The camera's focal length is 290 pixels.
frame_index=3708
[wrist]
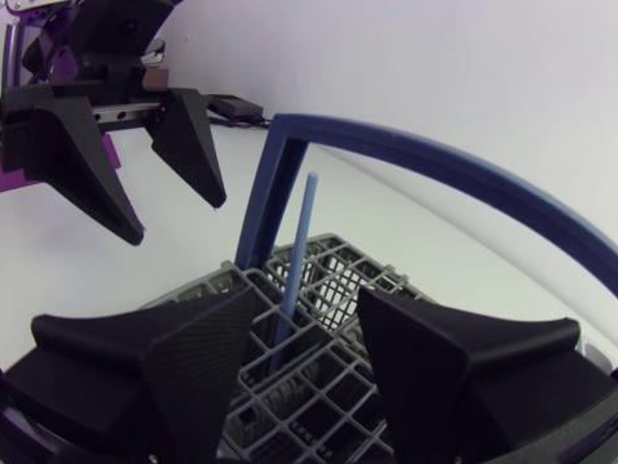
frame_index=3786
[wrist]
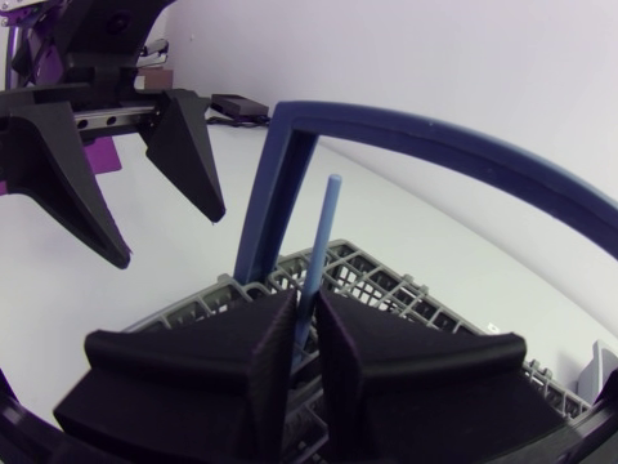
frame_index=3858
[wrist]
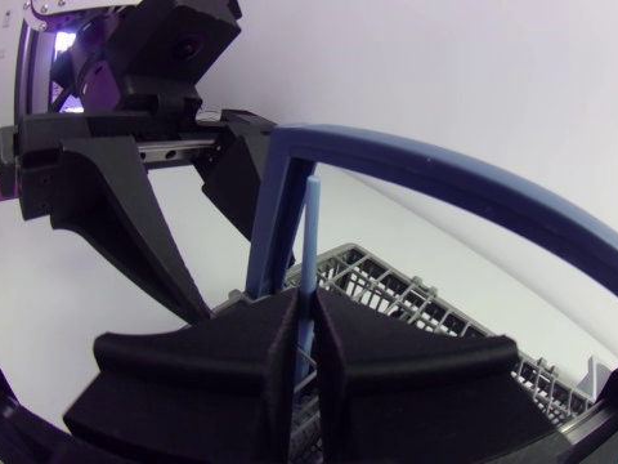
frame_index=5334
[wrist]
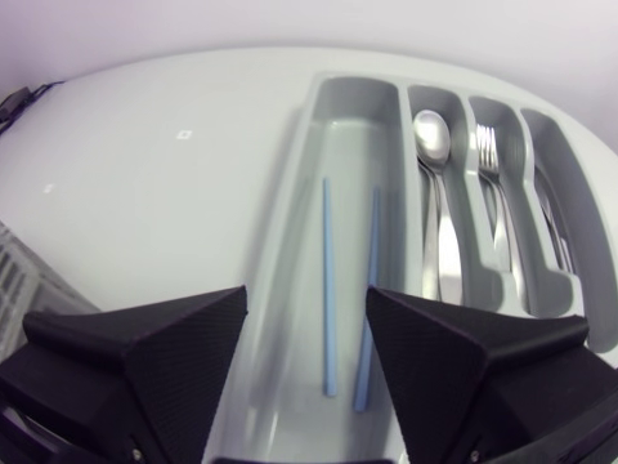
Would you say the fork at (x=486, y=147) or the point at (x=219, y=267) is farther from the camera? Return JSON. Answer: {"value": "fork at (x=486, y=147)"}
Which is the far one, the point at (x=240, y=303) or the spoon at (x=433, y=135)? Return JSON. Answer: {"value": "spoon at (x=433, y=135)"}
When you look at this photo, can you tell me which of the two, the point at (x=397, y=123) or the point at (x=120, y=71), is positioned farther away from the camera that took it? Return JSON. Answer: {"value": "point at (x=120, y=71)"}
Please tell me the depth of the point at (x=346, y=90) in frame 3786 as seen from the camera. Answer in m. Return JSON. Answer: {"value_m": 0.731}
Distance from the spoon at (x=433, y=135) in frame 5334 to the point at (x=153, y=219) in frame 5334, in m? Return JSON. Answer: {"value_m": 0.279}
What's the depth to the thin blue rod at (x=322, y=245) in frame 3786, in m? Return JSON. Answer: {"value_m": 0.104}
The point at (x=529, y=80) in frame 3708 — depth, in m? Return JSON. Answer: {"value_m": 0.402}
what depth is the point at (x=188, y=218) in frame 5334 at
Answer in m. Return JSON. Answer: {"value_m": 0.248}
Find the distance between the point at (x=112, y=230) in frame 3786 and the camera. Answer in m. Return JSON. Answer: {"value_m": 0.093}
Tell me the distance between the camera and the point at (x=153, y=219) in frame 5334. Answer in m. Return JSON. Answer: {"value_m": 0.249}
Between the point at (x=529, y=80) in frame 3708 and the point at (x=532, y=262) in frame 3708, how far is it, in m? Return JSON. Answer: {"value_m": 0.378}
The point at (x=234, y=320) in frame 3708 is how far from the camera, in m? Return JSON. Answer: {"value_m": 0.100}
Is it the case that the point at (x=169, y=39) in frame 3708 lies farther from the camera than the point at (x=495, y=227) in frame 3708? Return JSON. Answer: {"value": true}
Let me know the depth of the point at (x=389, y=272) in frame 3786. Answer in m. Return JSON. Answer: {"value_m": 0.174}
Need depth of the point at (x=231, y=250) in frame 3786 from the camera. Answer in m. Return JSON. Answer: {"value_m": 0.347}
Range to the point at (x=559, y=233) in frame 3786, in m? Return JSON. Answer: {"value_m": 0.423}
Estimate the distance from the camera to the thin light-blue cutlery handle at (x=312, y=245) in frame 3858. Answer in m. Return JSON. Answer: {"value_m": 0.098}
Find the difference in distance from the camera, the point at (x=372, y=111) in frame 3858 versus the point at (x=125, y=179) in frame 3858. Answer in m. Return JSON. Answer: {"value_m": 0.638}
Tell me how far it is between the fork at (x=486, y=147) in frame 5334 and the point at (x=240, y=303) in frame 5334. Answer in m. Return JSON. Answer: {"value_m": 0.278}
